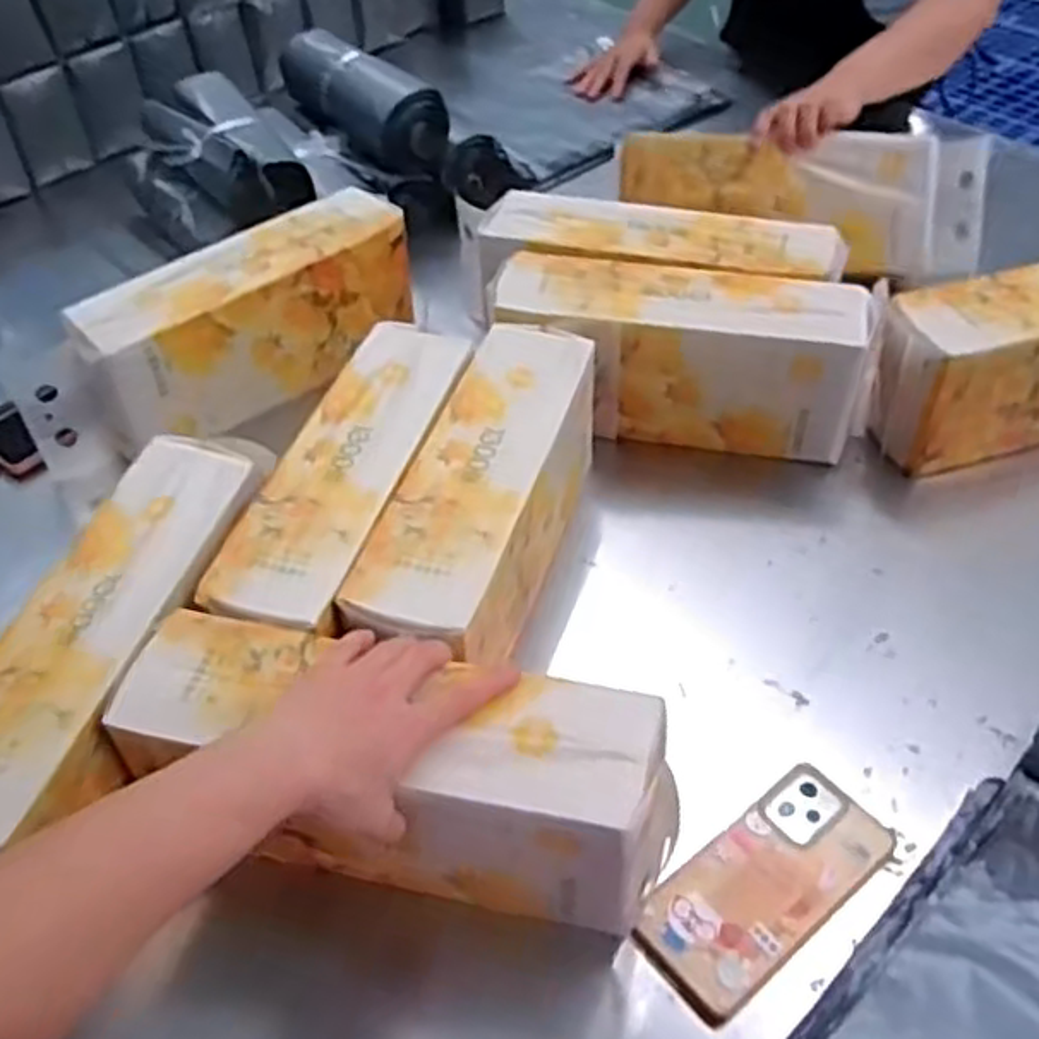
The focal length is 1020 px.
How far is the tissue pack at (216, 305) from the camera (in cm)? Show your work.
Edge pixels: (94, 391), (408, 256)
Real span across the line of sight ~ 31.5 cm
Span in pixels = sqrt((408 - 94)**2 + (391 - 256)**2) = 342 px
Depth = focal length * real span / span in pixels = 1020 * 31.5 / 342 = 93.9 cm
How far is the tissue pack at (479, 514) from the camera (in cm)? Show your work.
Edge pixels: (569, 332), (419, 635)
Real span across the line of sight ~ 24.9 cm
Span in pixels = sqrt((569 - 419)**2 + (635 - 332)**2) = 338 px
Depth = focal length * real span / span in pixels = 1020 * 24.9 / 338 = 75.1 cm
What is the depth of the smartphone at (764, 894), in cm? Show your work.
Edge pixels: (667, 980), (850, 797)
Real span across the line of sight ~ 15.7 cm
Span in pixels = sqrt((850 - 667)**2 + (980 - 797)**2) = 259 px
Depth = focal length * real span / span in pixels = 1020 * 15.7 / 259 = 61.8 cm
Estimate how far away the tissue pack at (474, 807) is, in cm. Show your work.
Edge pixels: (109, 707), (679, 825)
Real span across the line of sight ~ 34.8 cm
Span in pixels = sqrt((679 - 109)**2 + (825 - 707)**2) = 582 px
Depth = focal length * real span / span in pixels = 1020 * 34.8 / 582 = 61.0 cm
